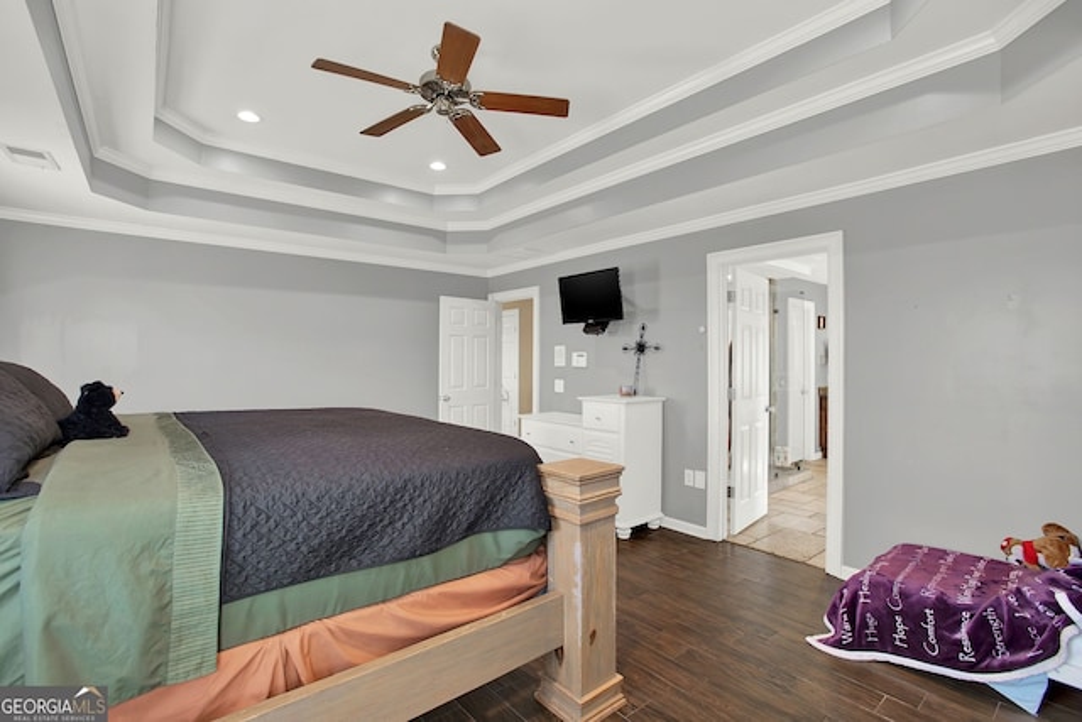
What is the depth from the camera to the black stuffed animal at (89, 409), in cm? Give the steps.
Edge pixels: (59, 427), (128, 427)
Physical size across the view ≈ 24.3 cm
Apparent size = 128 − 59 = 69 px
Focal length ≈ 500 px
Depth = focal length × physical size ÷ apparent size = 500 × 24.3 ÷ 69 = 176.1 cm
